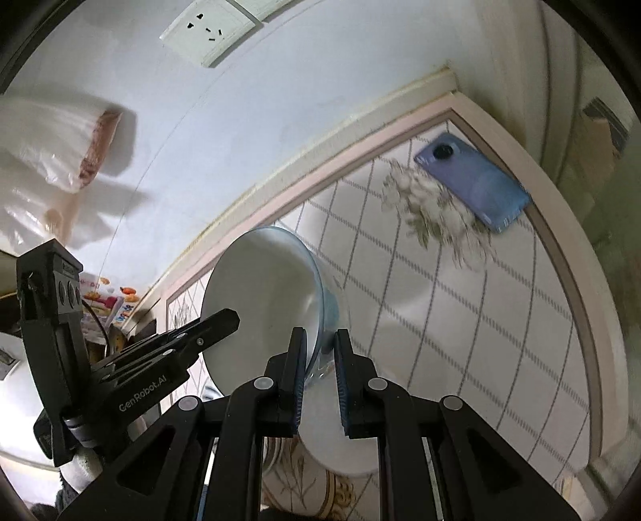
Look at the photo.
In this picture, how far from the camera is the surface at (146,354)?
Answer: Roughly 14.8 cm.
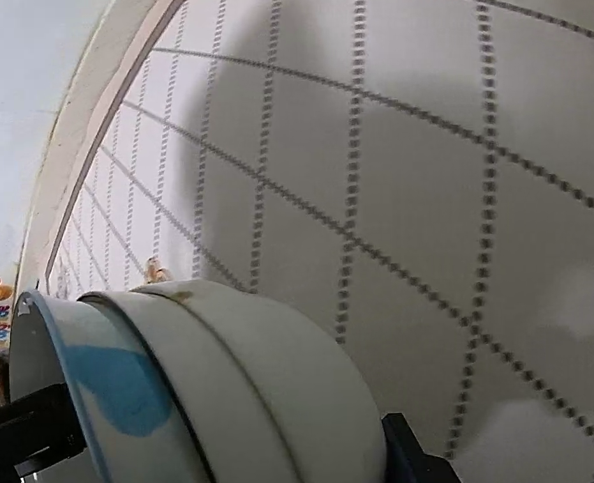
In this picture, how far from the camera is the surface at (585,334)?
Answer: Roughly 9.2 cm.
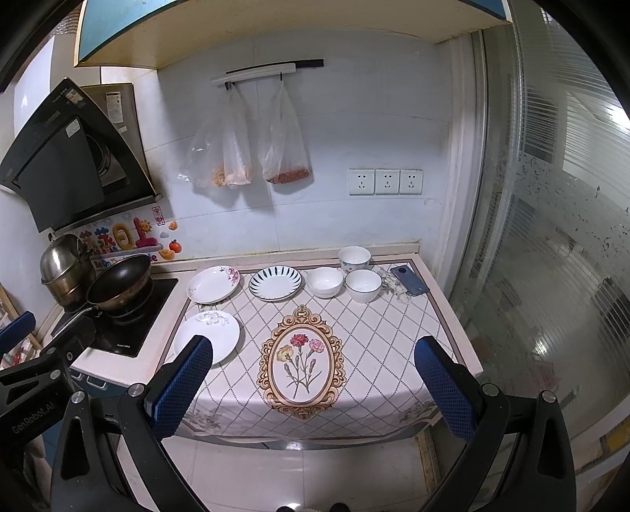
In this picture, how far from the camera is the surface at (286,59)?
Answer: Roughly 51.3 cm.
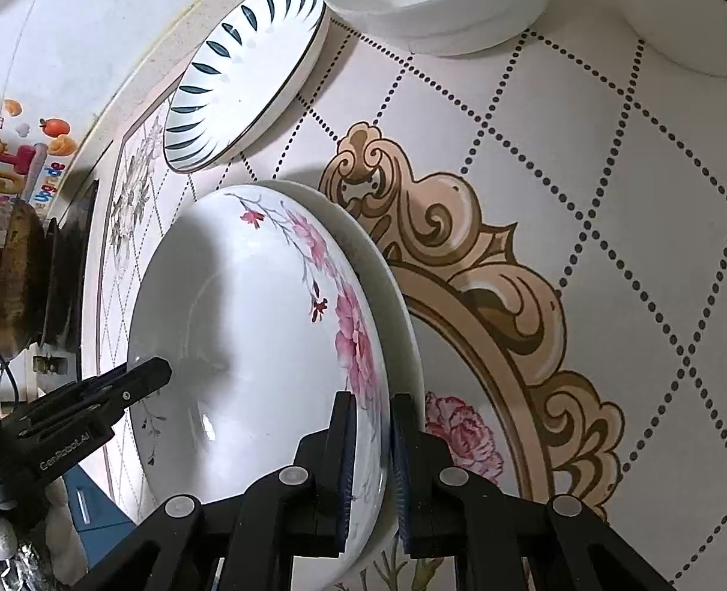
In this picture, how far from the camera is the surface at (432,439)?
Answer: Roughly 8.7 cm.
